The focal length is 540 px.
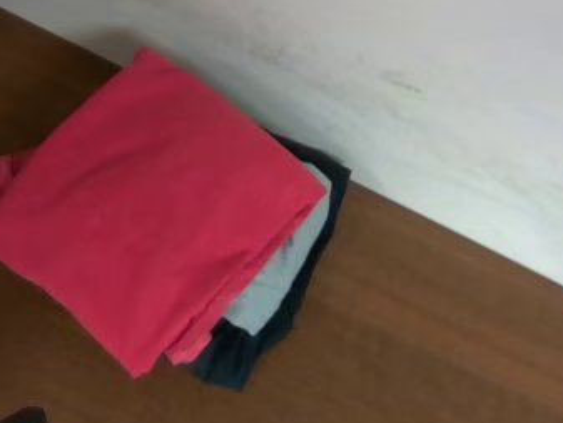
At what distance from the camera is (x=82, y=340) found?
1.644 ft

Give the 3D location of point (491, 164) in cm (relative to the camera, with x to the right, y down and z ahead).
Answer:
(20.4, -4.5, 51.4)

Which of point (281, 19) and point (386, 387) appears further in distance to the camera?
point (386, 387)

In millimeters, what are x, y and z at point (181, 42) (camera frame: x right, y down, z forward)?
(-99, -167, 558)

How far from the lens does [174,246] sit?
17.77 inches

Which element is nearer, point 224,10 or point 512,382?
point 224,10

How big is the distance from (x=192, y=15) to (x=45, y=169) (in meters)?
0.195

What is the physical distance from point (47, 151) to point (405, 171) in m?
0.344

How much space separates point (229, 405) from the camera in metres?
0.500

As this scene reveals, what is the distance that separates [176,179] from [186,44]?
16.8cm

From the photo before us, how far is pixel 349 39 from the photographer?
46.6cm

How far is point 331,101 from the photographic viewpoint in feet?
1.763

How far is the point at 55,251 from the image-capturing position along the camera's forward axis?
445 mm

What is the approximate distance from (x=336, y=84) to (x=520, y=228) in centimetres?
25.6

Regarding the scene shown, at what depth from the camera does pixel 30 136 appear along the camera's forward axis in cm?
57.8

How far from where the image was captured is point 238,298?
464 millimetres

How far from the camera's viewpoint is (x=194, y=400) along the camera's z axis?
49.6cm

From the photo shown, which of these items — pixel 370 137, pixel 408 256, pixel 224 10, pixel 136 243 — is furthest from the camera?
pixel 408 256

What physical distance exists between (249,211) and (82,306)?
6.06 inches

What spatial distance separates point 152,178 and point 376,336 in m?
0.276

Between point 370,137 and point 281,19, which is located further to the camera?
point 370,137

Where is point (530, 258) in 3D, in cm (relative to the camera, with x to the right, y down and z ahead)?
(29.2, 5.4, 61.2)

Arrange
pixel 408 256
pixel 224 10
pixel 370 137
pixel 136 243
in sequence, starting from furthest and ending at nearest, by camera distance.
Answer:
pixel 408 256 → pixel 370 137 → pixel 224 10 → pixel 136 243
